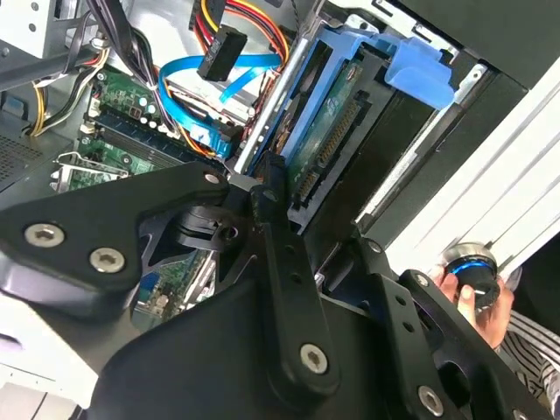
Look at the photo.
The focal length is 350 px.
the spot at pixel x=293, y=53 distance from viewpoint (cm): 18
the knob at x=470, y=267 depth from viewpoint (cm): 41
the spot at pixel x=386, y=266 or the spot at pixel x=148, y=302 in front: spot at pixel x=386, y=266
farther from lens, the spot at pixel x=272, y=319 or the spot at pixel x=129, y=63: spot at pixel x=129, y=63
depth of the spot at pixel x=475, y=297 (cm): 40
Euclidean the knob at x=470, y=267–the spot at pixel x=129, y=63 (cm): 41
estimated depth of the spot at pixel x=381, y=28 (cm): 17
